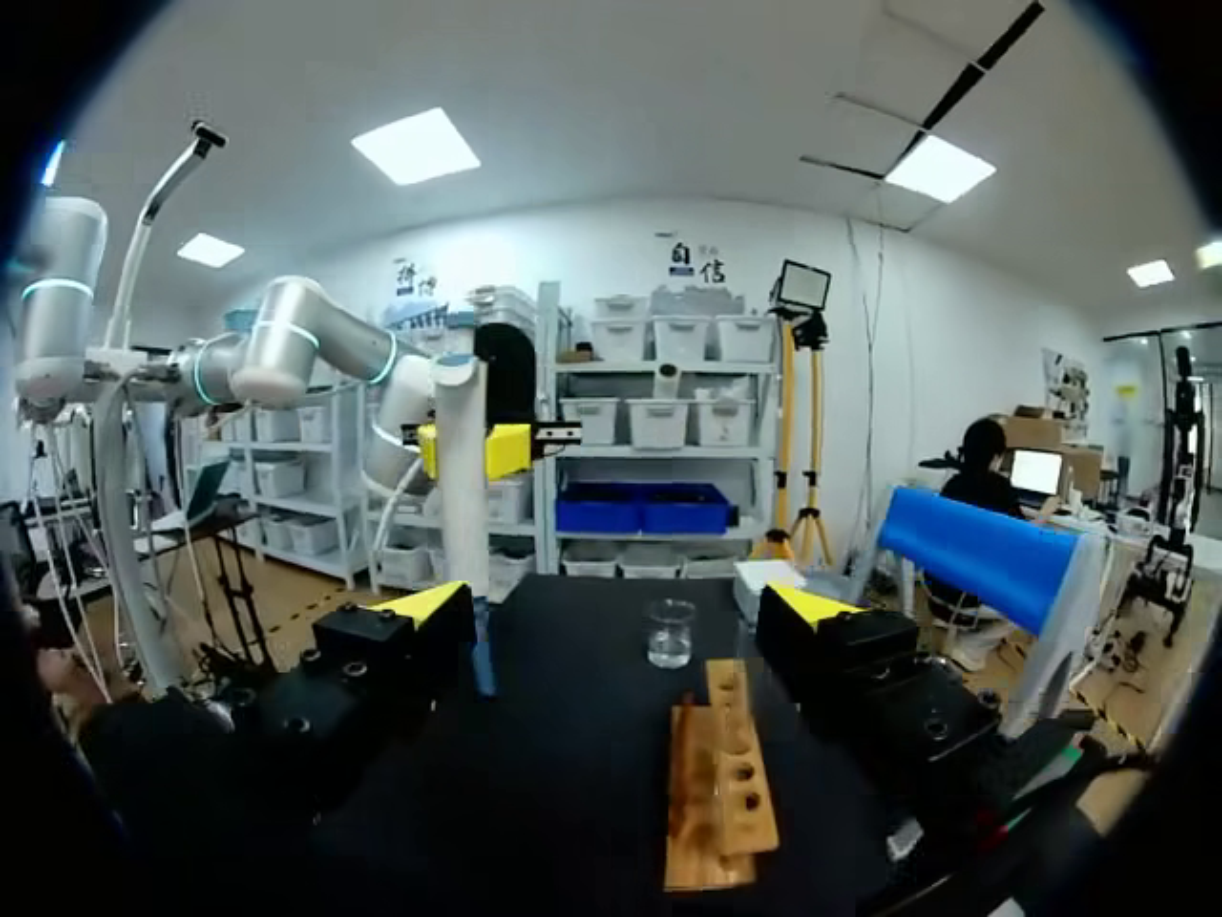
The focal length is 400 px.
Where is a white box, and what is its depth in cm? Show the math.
Pixel: (655, 419)
Opposite edges: (631, 424), (686, 424)
Size in the image = 686 − 631 = 55 px
Real size ≈ 25.9 cm
Distance = focal length × real size ÷ size in the image = 400 × 25.9 ÷ 55 = 188.4 cm
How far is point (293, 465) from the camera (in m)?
2.382
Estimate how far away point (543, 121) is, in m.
1.544
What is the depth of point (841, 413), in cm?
235.0
